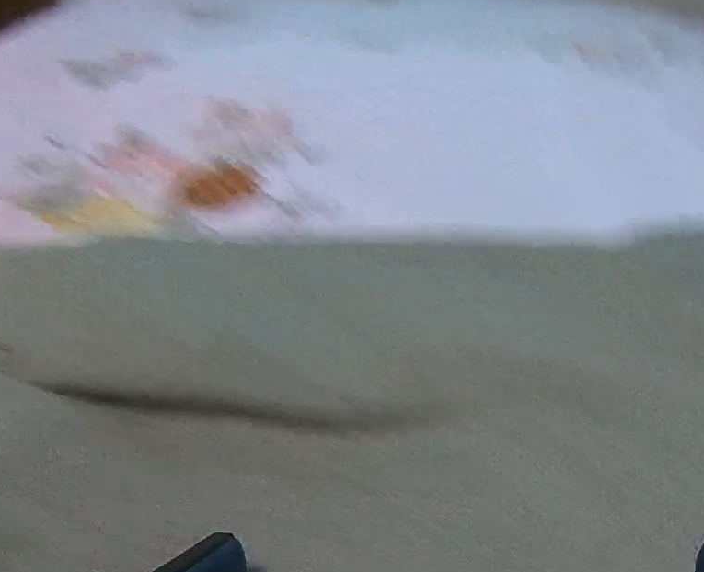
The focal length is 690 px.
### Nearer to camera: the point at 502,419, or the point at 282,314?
point at 502,419

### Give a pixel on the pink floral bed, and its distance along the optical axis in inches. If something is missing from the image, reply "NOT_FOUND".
435,107, 19.4 inches

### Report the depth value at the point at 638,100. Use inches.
21.6

